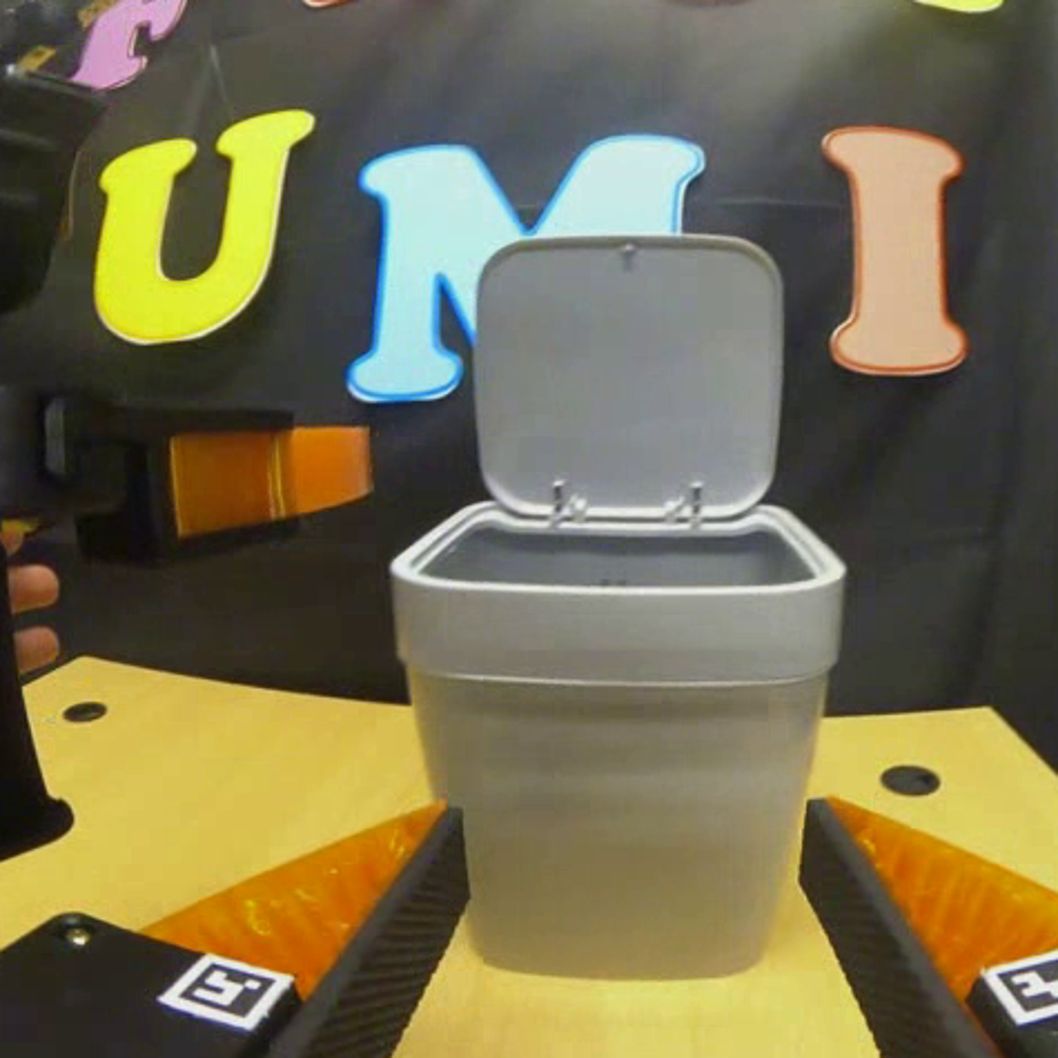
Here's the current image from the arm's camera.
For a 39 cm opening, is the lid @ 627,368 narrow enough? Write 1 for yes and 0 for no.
1
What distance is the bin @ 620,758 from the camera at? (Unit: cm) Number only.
28.1
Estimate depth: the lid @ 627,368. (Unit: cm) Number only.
43.1
